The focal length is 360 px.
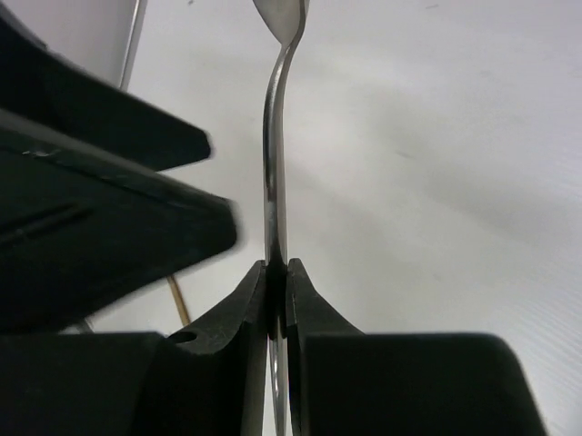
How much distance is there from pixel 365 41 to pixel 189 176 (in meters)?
0.226

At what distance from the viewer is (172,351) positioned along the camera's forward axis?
1.31 inches

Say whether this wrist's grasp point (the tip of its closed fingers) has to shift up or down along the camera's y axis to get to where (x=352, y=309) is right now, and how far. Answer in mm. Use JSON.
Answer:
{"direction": "down", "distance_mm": 46}

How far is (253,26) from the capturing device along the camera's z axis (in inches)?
12.91

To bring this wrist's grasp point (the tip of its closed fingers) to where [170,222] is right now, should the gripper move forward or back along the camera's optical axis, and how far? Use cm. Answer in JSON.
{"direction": "back", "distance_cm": 6.3}

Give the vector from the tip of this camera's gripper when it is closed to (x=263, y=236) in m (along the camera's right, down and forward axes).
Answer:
(-0.021, -0.005, 0.170)

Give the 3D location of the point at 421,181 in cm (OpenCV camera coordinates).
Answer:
(8.3, -2.5, 23.0)

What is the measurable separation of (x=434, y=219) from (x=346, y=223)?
63mm

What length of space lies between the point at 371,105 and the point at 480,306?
0.149 m

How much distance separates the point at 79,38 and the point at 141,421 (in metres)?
0.668

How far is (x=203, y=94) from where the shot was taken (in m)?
0.376

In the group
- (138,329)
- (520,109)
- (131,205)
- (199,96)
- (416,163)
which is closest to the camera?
(131,205)

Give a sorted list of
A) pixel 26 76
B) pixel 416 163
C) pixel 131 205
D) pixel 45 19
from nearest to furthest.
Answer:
1. pixel 131 205
2. pixel 26 76
3. pixel 416 163
4. pixel 45 19

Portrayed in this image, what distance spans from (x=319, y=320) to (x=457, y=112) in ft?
0.608

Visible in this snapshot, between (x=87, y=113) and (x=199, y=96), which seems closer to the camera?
(x=87, y=113)

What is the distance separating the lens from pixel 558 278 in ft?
0.607

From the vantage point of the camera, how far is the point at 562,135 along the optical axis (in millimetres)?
184

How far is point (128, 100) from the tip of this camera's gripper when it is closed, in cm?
10.0

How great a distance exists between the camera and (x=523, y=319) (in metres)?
0.195

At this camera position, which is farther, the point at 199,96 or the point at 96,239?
the point at 199,96

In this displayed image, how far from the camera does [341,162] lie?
0.880 feet

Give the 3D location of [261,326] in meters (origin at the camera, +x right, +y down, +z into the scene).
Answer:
(-0.007, 0.024, 0.080)

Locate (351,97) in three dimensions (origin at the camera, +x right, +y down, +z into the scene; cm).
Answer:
(4.3, -9.0, 26.3)

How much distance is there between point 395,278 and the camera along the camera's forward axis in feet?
0.794

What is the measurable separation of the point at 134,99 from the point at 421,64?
17.6 centimetres

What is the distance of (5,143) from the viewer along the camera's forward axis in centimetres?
6.8

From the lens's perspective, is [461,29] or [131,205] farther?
[461,29]
